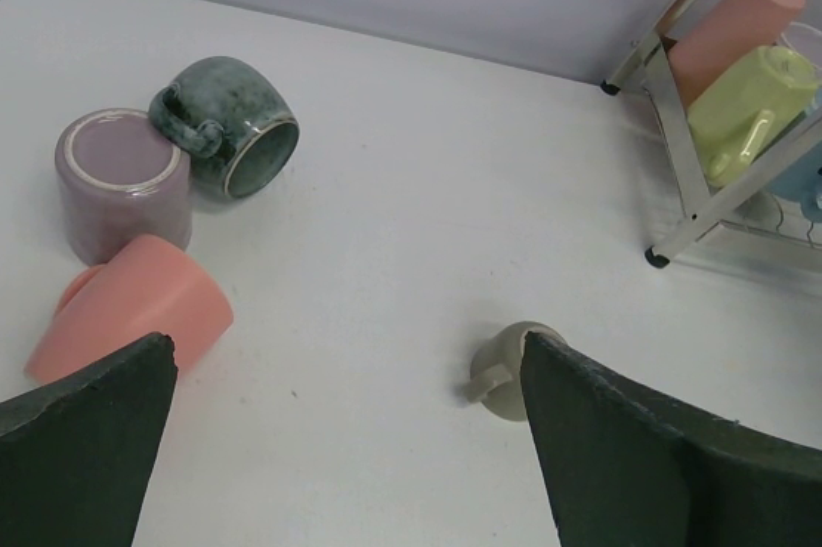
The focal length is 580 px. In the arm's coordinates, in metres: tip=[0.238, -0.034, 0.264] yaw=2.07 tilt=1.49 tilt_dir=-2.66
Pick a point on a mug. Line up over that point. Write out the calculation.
Mug: pixel (219, 111)
Going straight down, the gripper lands at: (243, 529)
Gap right in the picture ≈ -0.057 m
Gap up in the picture ≈ 0.250 m
Picture right, in the arm's axes = (cos(yaw), sin(yaw)) = (cos(2.07), sin(2.07)) = (-0.479, 0.878)
Picture up, in the arm's axes = (-sin(yaw), cos(yaw)) = (-0.878, -0.479)
Move = gap right × picture right + gap up × picture up = -0.057 × (-0.479, 0.878) + 0.250 × (-0.878, -0.479) = (-0.192, -0.170) m
New position = tip + move = (0.238, -0.034) + (-0.192, -0.170) = (0.046, -0.204) m
Length of the move = √((-0.192)² + (-0.170)²) = 0.256 m
Already lined up (within 0.02 m)? 0.256 ≥ 0.02, so no
